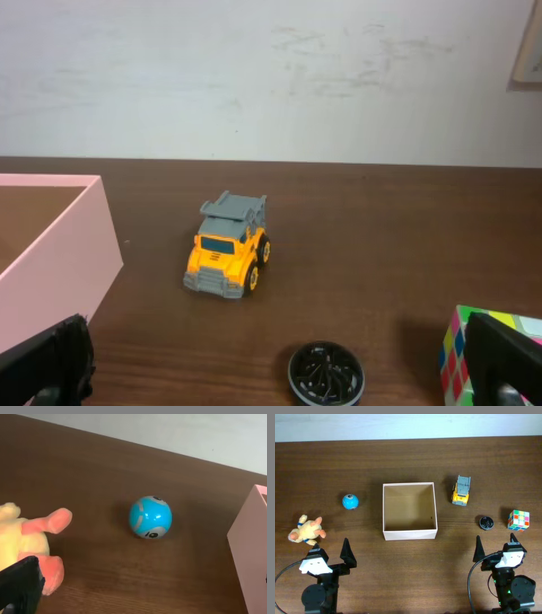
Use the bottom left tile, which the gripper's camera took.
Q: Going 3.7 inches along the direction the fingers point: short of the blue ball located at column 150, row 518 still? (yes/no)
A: Yes.
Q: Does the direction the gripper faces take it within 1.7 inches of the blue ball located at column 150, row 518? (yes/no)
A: No.
